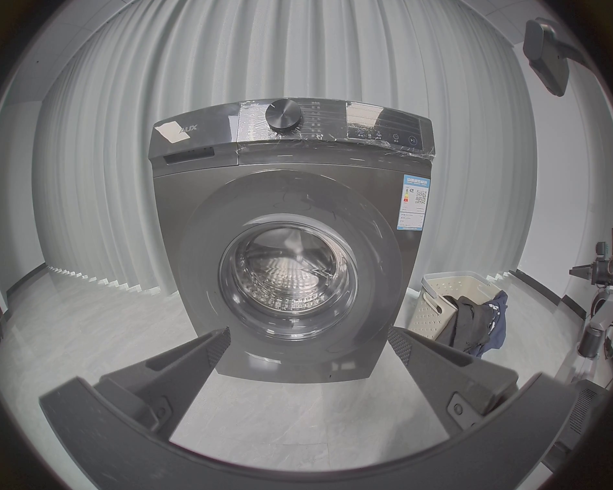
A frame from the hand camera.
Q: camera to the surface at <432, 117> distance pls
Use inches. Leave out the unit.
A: 27.3
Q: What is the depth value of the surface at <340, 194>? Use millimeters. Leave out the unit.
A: 254
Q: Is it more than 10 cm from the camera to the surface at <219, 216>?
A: Yes
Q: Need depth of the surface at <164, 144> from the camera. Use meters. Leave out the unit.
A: 0.239
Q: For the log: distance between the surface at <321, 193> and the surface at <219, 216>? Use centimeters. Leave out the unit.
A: 18.0
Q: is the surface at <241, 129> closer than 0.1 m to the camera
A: No
